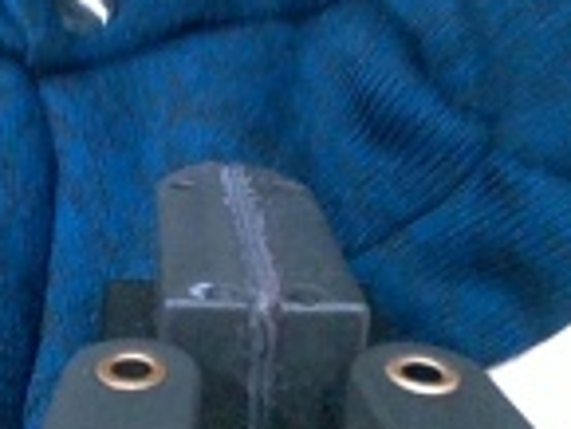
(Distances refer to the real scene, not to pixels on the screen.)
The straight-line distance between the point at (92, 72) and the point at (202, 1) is 2.7 centimeters.
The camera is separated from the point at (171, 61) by 17.1 centimeters.
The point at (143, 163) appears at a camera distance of 16.2 centimeters.
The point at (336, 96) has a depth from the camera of 16.5 centimeters.
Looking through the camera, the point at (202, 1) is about 17.4 centimeters away.
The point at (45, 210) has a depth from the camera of 15.6 centimeters.
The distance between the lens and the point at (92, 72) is 17.0 centimeters.
